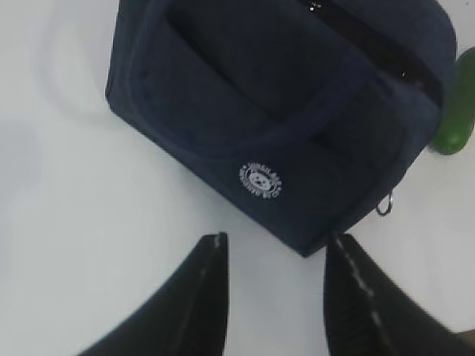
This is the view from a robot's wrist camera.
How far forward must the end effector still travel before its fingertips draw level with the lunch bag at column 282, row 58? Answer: That'd be 119 mm.
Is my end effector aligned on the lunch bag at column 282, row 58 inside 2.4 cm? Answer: no
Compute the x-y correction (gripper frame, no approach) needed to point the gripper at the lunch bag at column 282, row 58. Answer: The gripper should go 2 mm right and 35 mm up.
